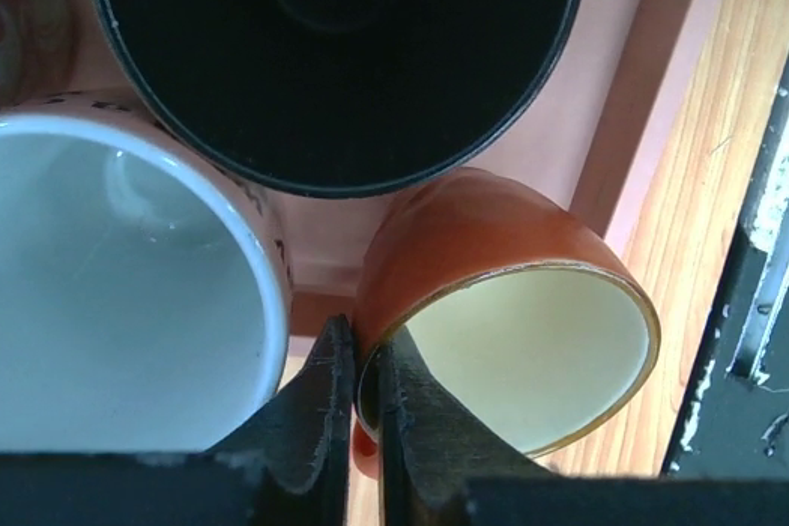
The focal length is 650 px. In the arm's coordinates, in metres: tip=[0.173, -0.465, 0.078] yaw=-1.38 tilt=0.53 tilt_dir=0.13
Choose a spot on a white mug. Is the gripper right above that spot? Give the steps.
White mug: at (68, 277)
Spot straight below the gripper: (361, 251)
Gap right in the picture ≈ -0.069 m
Gap up in the picture ≈ 0.009 m, ignoring height (the point only appears below the landing spot because of the viewpoint)
Picture right, in the arm's axes = (cos(yaw), sin(yaw)) = (cos(-1.38), sin(-1.38)) = (0.190, -0.982)
Picture up, in the arm's axes = (-sin(yaw), cos(yaw)) = (0.982, 0.190)
Move = gap right × picture right + gap up × picture up = -0.069 × (0.190, -0.982) + 0.009 × (0.982, 0.190) = (-0.004, 0.069) m
Target = tip + move = (0.173, -0.465) + (-0.004, 0.069) = (0.169, -0.396) m
Distance to move = √((-0.004)² + 0.069²) = 0.069 m
Lined up (within 0.02 m)? 0.069 ≥ 0.02, so no
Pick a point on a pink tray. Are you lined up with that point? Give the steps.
Pink tray: at (580, 149)
Spot straight below the gripper: (361, 251)
Gap right in the picture ≈ 0.062 m
Gap up in the picture ≈ 0.032 m
Picture right, in the arm's axes = (cos(yaw), sin(yaw)) = (cos(-1.38), sin(-1.38)) = (0.190, -0.982)
Picture up, in the arm's axes = (-sin(yaw), cos(yaw)) = (0.982, 0.190)
Move = gap right × picture right + gap up × picture up = 0.062 × (0.190, -0.982) + 0.032 × (0.982, 0.190) = (0.043, -0.055) m
Target = tip + move = (0.173, -0.465) + (0.043, -0.055) = (0.216, -0.520) m
Distance to move = √(0.043² + (-0.055)²) = 0.070 m
Lined up (within 0.02 m)? 0.070 ≥ 0.02, so no
